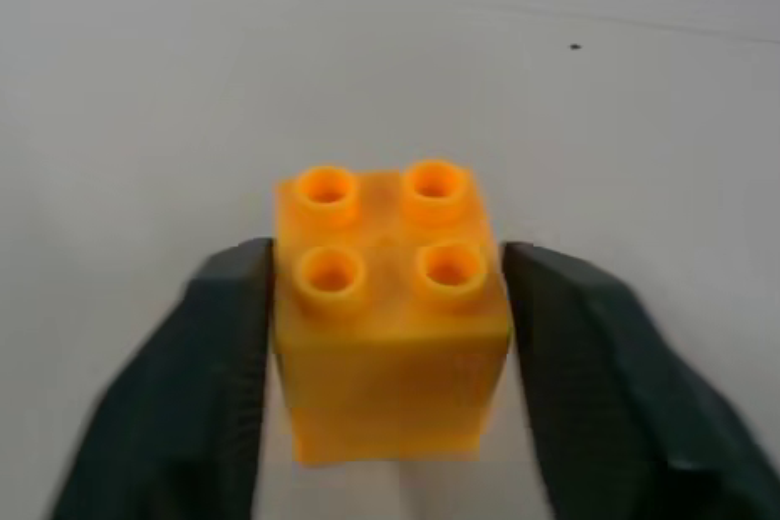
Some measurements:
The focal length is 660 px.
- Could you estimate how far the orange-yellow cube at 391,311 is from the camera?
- approximately 9.0 cm
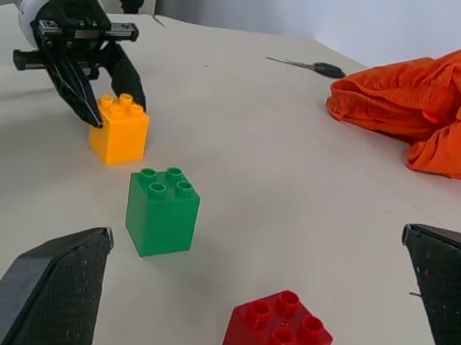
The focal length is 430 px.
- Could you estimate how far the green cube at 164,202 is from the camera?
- approximately 23.5 cm
